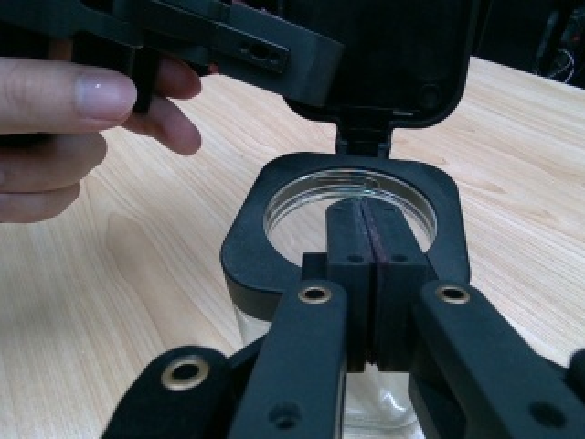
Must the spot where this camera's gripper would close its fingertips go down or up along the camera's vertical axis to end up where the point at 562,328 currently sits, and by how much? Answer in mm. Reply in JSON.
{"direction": "down", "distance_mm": 47}

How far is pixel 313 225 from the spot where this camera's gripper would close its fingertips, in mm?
37

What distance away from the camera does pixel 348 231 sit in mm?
91

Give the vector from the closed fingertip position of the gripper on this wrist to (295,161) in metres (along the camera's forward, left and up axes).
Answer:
(0.043, 0.017, 0.029)

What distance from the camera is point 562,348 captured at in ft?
0.569

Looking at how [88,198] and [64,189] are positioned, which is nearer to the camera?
[64,189]

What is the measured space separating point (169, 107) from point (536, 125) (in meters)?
0.324

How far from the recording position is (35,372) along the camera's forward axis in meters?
0.186

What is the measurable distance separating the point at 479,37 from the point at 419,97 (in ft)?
4.350

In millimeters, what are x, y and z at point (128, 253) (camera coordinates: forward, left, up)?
(243, 95, -20)

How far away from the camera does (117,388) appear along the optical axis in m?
0.177

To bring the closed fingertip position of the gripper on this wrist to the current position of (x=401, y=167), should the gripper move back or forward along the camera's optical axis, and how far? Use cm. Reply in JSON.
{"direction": "forward", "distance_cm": 3.1}

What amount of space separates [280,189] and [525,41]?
147.7cm

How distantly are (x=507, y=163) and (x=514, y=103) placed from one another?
121 millimetres

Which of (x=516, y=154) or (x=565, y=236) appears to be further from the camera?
(x=516, y=154)

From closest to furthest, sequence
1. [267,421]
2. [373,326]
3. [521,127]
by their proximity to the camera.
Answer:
[267,421] → [373,326] → [521,127]

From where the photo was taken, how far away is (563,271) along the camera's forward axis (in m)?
0.209

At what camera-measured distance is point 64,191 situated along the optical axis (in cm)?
16.7

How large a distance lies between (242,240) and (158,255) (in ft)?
0.442

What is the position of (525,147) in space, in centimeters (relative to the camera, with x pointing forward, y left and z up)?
(31.1, -19.2, 6.0)

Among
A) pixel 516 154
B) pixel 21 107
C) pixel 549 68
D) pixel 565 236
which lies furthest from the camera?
pixel 549 68

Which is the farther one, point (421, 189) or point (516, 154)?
point (516, 154)

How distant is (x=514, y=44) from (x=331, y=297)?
1.512 meters

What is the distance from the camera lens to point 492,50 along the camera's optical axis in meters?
1.259

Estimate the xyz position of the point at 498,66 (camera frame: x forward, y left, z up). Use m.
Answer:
(0.457, -0.248, 0.184)

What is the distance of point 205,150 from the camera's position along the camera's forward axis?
0.333 meters

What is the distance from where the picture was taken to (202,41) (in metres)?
0.126
